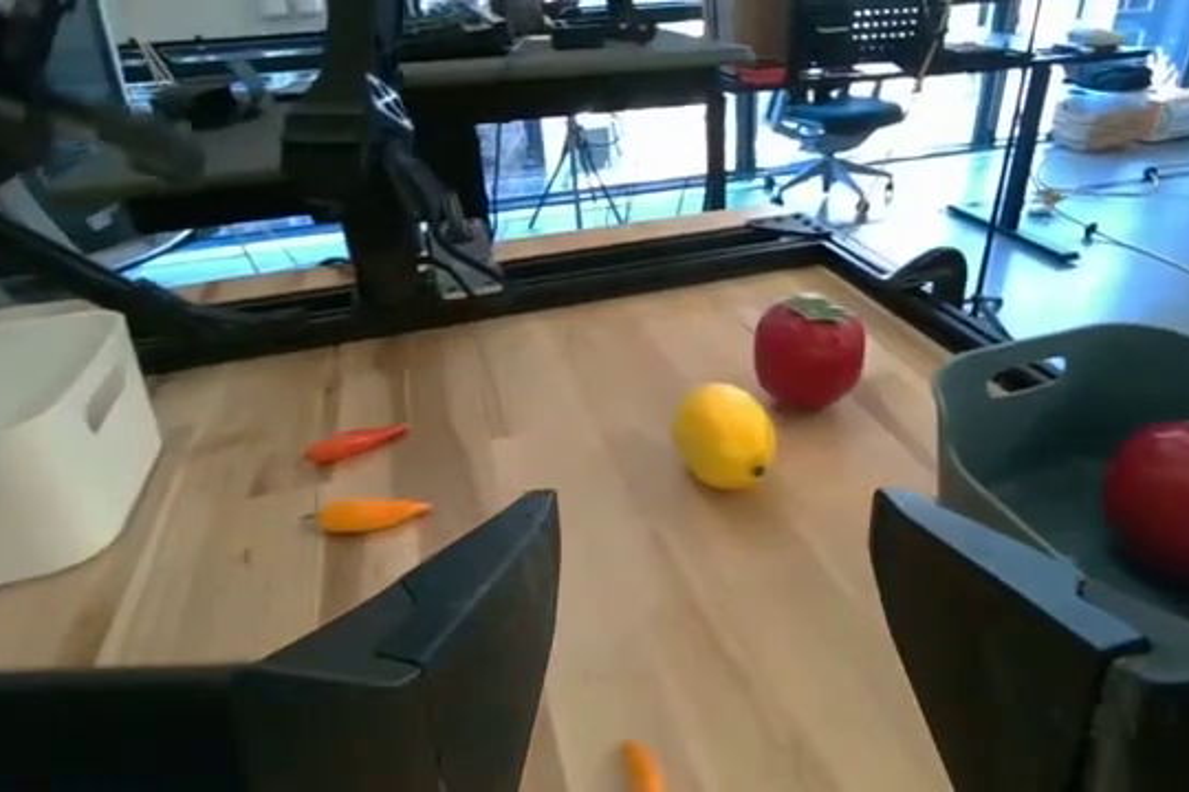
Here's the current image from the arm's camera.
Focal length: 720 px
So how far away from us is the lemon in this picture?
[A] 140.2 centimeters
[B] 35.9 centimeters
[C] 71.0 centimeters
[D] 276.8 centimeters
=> B
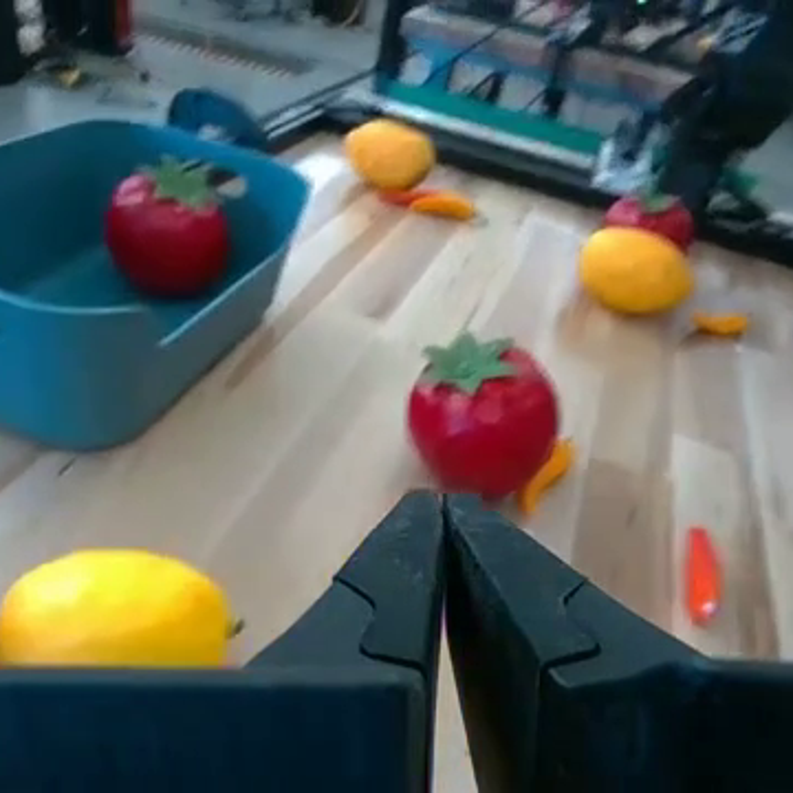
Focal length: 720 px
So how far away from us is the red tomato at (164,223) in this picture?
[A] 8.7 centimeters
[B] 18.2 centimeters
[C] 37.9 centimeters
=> C
